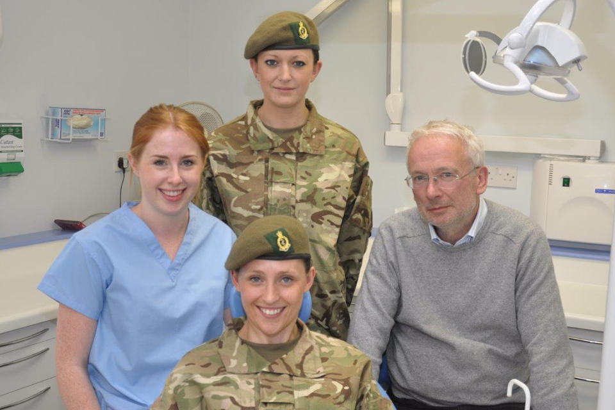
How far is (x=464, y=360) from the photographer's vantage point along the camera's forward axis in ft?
5.58

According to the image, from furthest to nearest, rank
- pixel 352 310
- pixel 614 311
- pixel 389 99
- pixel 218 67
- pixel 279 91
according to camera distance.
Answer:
pixel 218 67, pixel 389 99, pixel 352 310, pixel 279 91, pixel 614 311

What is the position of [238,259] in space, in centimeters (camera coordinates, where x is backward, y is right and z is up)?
(-142, -15, -12)

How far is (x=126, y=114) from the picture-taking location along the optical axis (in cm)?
306

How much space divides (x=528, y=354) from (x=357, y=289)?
2.31 feet

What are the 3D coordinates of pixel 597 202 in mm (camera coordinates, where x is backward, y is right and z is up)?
(-2432, 1070, 8)

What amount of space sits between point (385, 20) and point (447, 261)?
4.98ft

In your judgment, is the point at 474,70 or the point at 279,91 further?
the point at 474,70

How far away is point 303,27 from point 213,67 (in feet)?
5.49

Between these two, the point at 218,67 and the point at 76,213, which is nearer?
the point at 76,213

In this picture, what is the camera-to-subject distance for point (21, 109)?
255cm

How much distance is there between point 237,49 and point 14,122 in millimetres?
1197

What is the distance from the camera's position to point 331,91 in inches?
122

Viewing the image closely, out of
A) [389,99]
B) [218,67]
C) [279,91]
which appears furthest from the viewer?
[218,67]

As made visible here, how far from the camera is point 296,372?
4.69ft

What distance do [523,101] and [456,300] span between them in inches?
49.3

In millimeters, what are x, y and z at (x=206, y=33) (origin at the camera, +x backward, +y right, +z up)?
(-3373, -517, 878)

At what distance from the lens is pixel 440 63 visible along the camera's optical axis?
2812mm

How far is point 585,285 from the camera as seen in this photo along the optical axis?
96.7 inches

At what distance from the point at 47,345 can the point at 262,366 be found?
3.27 feet

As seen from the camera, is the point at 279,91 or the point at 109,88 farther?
the point at 109,88

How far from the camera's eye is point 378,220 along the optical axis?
308 centimetres

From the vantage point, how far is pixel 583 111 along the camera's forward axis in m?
2.57
